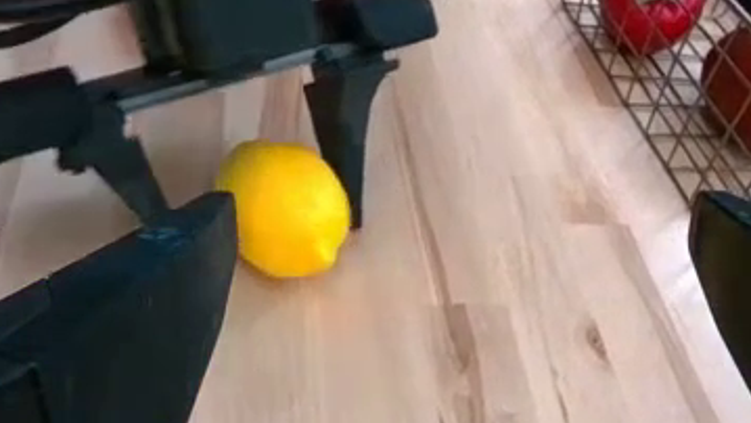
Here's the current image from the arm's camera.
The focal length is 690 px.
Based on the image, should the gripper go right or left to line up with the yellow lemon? left
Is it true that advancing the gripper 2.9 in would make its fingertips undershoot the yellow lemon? Yes
